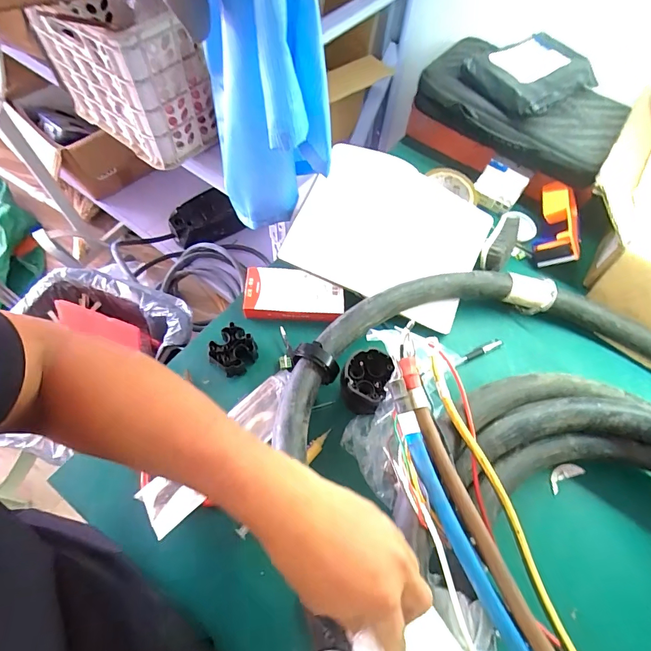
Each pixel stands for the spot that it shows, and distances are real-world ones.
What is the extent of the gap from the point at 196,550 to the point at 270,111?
0.498 m

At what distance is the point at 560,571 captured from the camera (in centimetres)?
46.3

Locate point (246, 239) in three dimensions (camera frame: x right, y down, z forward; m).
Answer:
(-0.309, -0.336, 1.539)

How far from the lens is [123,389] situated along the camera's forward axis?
26.1cm

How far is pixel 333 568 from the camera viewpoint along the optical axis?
0.238 metres

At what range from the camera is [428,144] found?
810 mm

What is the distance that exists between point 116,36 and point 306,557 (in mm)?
814

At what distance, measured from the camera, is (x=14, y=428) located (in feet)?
0.921

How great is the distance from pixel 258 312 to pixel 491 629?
44.6 centimetres

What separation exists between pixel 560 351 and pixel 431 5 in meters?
0.764

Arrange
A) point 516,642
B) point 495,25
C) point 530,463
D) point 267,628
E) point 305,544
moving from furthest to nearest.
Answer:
1. point 495,25
2. point 530,463
3. point 267,628
4. point 516,642
5. point 305,544

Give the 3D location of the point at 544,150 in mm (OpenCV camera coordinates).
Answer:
(350, -279, 627)

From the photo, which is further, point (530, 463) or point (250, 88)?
point (250, 88)

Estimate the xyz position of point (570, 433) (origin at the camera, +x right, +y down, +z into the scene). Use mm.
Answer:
(296, 131, 477)

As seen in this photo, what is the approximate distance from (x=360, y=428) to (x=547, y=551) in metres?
0.260

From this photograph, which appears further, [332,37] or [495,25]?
[495,25]

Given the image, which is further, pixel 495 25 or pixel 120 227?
pixel 120 227

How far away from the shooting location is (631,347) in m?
0.583

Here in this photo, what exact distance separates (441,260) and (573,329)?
0.253 meters

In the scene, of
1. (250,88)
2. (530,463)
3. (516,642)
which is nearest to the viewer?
(516,642)

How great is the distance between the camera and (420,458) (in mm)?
398

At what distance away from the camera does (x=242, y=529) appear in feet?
1.464

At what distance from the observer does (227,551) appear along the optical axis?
0.441m
